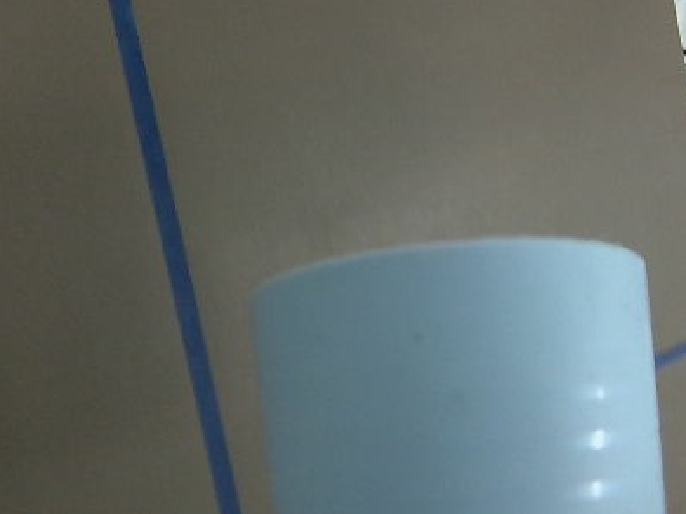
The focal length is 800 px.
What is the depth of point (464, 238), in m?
0.471
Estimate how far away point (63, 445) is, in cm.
34.3
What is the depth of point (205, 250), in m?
0.383
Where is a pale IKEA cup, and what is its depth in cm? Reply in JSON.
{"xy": [461, 389], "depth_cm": 11.2}
